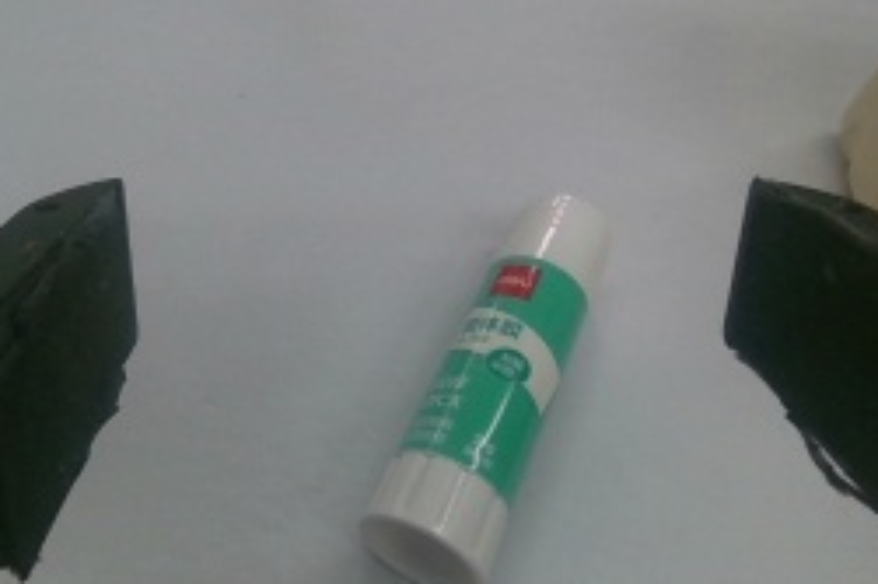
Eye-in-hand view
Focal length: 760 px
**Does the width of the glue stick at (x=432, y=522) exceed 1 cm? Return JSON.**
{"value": true}

